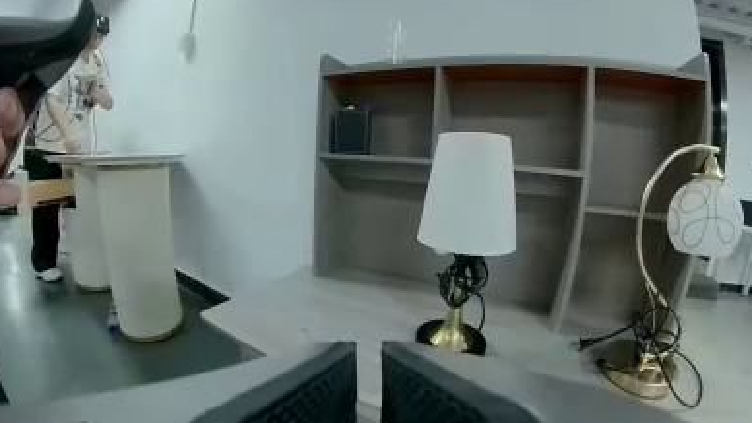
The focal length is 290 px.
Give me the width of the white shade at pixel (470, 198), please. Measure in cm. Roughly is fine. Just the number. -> 12
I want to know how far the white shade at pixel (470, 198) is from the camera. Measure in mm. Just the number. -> 379
